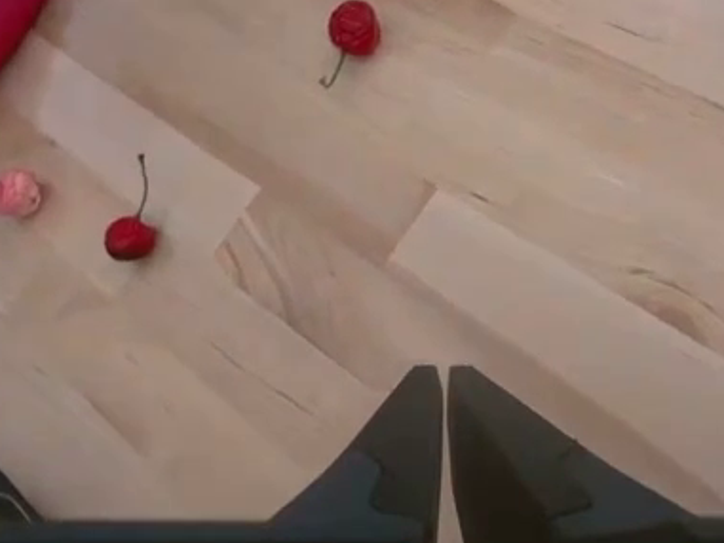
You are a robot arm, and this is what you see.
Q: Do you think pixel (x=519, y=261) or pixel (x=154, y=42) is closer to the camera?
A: pixel (x=519, y=261)
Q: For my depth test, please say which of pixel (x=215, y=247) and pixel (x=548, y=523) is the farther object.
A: pixel (x=215, y=247)
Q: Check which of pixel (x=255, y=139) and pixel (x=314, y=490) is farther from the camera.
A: pixel (x=255, y=139)
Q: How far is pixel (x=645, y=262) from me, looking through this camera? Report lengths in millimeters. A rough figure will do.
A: approximately 248 millimetres
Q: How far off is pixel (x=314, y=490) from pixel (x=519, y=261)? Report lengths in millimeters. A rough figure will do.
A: approximately 216 millimetres
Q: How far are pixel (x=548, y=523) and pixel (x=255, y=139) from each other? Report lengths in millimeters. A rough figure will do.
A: approximately 292 millimetres
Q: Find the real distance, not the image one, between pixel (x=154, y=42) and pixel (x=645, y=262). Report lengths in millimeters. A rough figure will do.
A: approximately 293 millimetres
